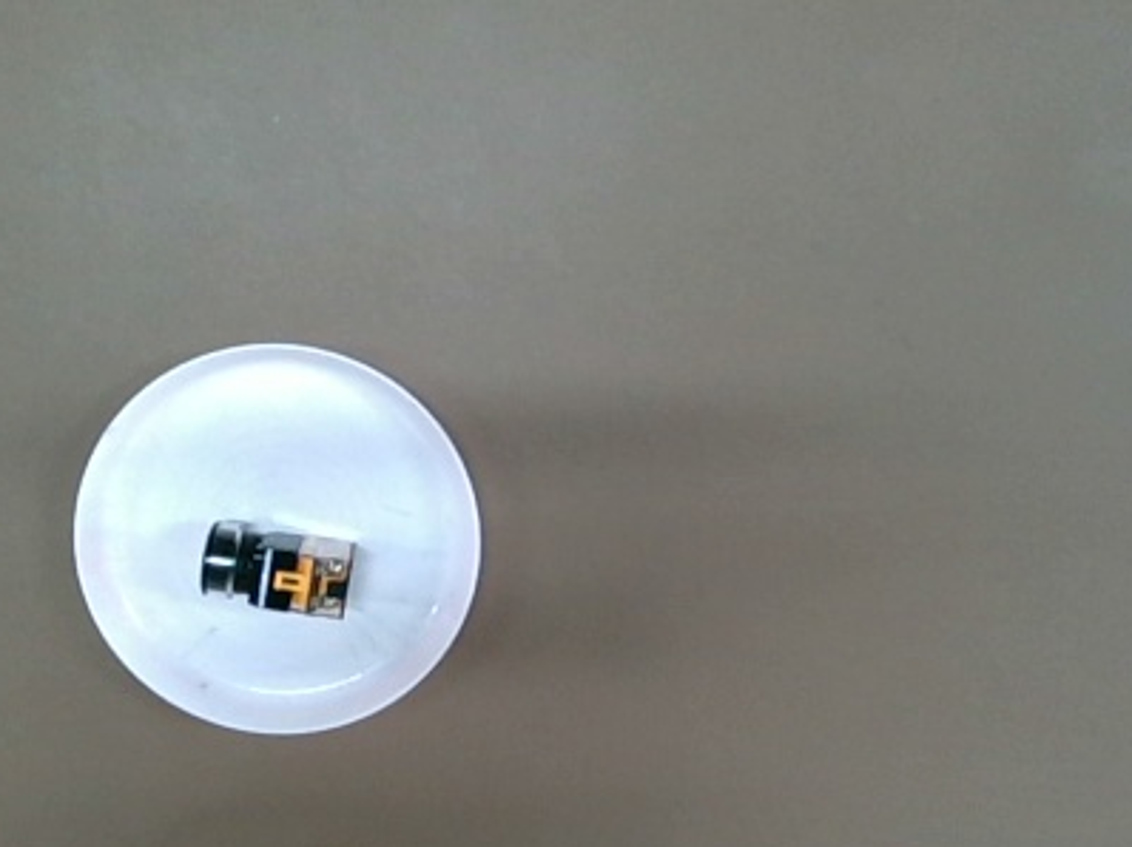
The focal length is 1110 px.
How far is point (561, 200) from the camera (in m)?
0.498
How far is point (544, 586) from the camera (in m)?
0.540
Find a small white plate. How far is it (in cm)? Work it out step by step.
Location: (271, 436)
Endpoints: (75, 538), (479, 538)
Apparent span = 479 − 75 = 404 px
True span ≈ 18.6 cm
Distance = focal length × true span / apparent span = 1110 × 18.6 / 404 = 51.1 cm
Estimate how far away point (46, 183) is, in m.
0.482
